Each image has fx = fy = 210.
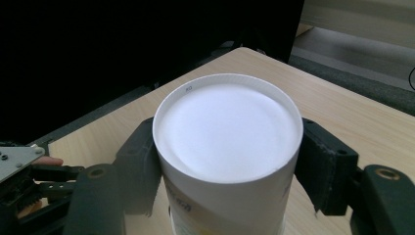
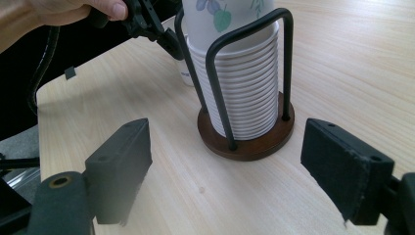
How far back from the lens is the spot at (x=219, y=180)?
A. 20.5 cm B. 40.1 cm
A
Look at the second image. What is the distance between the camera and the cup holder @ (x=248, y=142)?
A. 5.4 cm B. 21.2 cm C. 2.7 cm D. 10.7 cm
B
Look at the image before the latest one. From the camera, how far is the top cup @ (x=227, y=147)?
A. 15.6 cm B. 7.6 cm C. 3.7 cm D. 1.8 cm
B
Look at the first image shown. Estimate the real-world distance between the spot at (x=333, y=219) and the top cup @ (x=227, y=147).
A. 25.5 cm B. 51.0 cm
A
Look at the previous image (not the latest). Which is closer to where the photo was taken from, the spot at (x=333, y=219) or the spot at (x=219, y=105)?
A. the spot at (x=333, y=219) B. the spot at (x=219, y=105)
B
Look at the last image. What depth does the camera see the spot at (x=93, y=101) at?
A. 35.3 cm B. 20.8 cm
A
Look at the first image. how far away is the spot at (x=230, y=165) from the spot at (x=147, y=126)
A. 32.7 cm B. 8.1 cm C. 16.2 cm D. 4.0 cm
D
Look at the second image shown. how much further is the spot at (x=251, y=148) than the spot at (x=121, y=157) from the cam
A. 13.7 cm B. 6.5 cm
A
